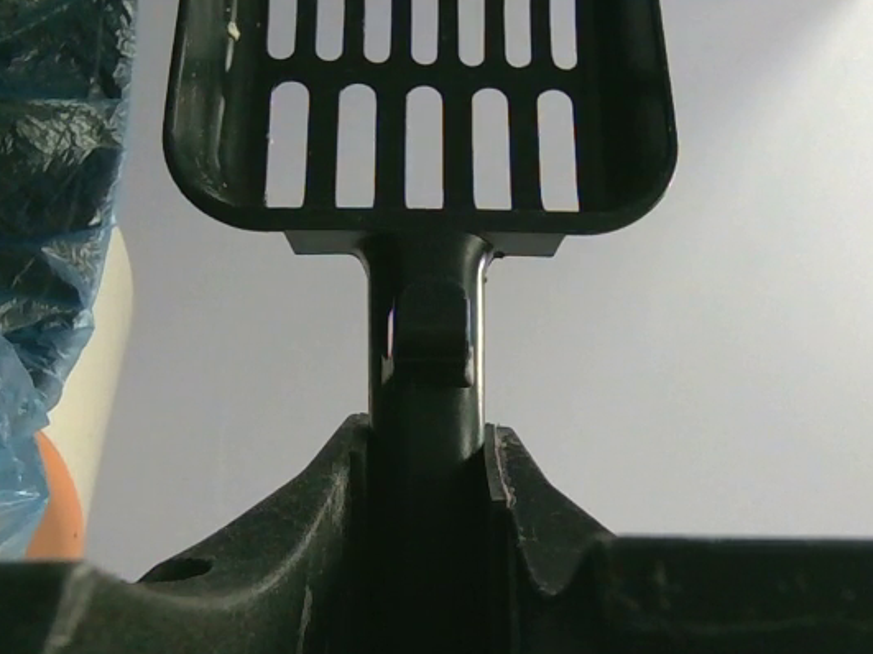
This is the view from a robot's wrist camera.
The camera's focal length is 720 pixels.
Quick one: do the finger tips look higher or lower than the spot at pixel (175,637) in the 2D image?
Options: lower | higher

higher

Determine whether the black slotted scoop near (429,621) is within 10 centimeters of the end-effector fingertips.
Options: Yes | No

Yes

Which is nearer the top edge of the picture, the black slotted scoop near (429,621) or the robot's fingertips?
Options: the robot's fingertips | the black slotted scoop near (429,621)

the robot's fingertips

